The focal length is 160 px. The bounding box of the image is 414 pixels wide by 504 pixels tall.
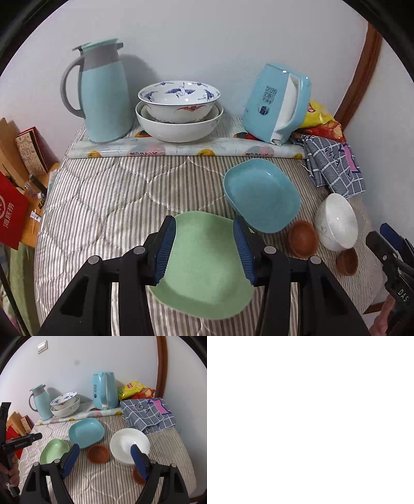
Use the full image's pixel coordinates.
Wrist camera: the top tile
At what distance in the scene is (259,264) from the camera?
2.71 inches

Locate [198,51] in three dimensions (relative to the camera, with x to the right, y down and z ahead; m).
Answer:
(-0.015, -0.330, 0.310)

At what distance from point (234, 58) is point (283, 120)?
21.6 centimetres

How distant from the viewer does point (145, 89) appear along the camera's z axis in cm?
31.4

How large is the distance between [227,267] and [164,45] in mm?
488

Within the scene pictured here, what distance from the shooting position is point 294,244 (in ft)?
0.772

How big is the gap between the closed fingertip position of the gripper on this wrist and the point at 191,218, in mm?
101

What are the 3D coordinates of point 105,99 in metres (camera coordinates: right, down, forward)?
(-0.203, -0.165, 0.253)

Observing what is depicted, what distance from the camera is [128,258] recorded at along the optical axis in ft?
0.220

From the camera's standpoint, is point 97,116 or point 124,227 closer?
point 124,227

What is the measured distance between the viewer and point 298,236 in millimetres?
242

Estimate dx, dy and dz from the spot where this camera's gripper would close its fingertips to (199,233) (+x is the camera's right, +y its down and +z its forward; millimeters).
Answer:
(-8, 45, 96)

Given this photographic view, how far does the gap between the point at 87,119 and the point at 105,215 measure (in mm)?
219

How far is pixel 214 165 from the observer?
327 mm

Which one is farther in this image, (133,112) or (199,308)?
(133,112)

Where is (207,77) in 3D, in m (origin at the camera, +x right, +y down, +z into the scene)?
(0.008, -0.281, 0.374)

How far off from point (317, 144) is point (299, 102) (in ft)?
0.480

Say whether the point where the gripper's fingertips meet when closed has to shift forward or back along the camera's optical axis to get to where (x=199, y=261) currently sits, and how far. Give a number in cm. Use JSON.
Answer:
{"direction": "forward", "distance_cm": 7.9}

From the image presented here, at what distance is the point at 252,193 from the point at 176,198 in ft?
0.455

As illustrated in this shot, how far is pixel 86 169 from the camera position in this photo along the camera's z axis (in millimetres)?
277

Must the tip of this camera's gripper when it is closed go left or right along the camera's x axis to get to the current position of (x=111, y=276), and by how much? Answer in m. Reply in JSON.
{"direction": "left", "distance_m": 0.049}

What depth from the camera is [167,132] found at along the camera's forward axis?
281mm

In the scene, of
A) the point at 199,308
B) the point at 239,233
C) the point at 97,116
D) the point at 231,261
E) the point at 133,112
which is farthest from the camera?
the point at 133,112

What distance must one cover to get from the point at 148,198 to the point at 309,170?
1.266ft

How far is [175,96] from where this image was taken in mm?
375

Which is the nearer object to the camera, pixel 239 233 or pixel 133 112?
pixel 239 233

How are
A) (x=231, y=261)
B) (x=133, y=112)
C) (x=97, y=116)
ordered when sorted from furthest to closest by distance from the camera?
1. (x=133, y=112)
2. (x=97, y=116)
3. (x=231, y=261)
